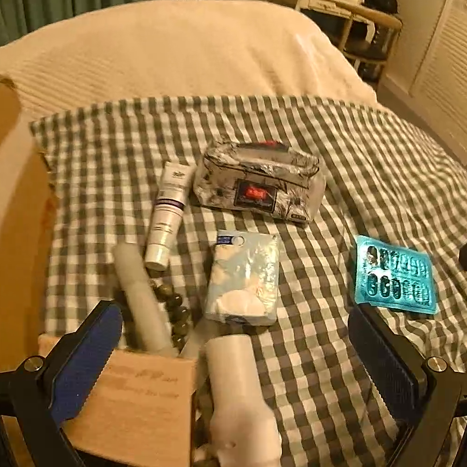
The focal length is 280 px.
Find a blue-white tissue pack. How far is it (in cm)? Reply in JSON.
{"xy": [243, 278], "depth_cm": 20.6}
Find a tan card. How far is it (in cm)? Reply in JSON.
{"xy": [139, 407], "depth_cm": 12.2}
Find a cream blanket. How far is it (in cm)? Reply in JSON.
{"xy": [162, 46], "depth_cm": 36.6}
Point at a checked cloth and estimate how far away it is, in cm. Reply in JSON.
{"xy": [361, 167], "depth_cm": 30.7}
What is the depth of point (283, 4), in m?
1.63
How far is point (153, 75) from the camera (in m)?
0.34
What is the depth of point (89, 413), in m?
0.12
